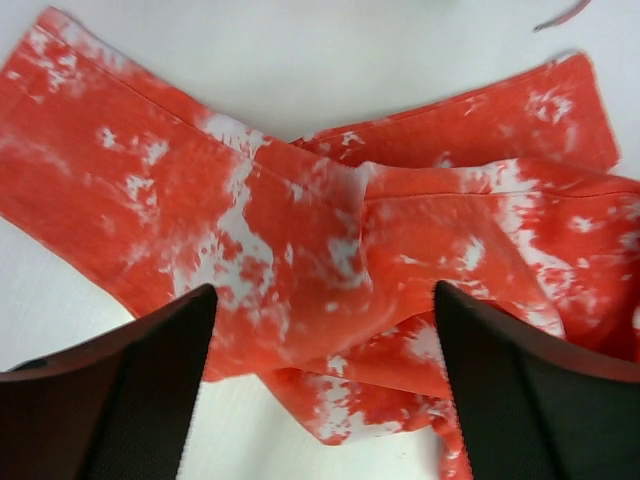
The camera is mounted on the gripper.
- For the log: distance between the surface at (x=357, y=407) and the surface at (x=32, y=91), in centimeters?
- I get 32.6 cm.
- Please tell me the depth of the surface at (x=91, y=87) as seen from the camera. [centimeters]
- 27.5 cm from the camera.
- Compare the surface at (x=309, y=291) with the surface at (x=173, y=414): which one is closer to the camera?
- The surface at (x=173, y=414) is the nearer one.
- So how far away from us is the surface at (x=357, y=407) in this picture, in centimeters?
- Roughly 29.5 cm.
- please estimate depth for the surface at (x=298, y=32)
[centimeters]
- 29.7 cm or so.
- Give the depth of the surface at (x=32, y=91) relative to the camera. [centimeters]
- Approximately 27.0 cm.
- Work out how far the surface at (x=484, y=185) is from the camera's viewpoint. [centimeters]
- Close to 27.8 cm.
